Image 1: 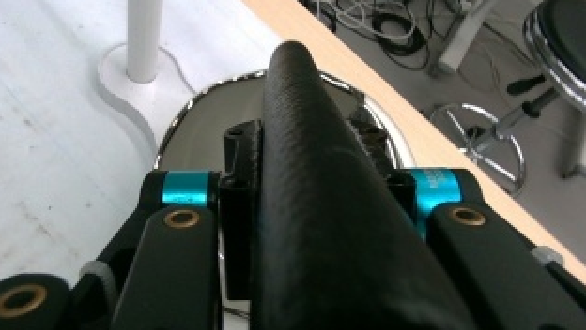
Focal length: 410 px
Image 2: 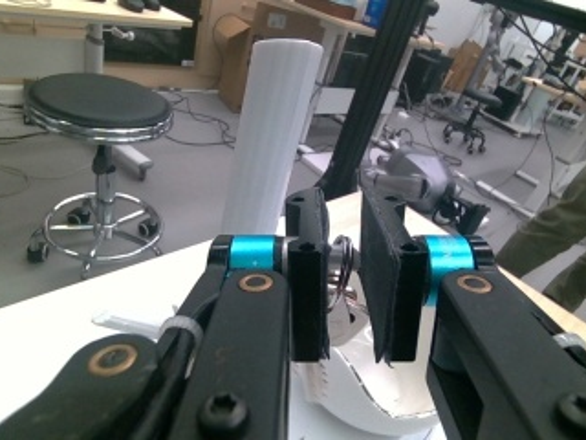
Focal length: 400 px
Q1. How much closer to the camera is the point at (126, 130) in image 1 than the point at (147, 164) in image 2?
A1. 133.4 cm

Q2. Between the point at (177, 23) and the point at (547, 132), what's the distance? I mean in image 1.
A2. 155.4 cm

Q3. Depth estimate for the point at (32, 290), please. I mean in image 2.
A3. 106.2 cm

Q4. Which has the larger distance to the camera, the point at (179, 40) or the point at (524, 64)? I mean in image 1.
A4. the point at (524, 64)

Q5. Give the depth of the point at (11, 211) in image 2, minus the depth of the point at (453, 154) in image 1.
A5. 89.2 cm

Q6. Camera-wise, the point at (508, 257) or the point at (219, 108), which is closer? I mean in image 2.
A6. the point at (508, 257)

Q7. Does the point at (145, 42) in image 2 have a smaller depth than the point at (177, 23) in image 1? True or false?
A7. false

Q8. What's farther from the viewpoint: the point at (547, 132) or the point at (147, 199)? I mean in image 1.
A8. the point at (547, 132)

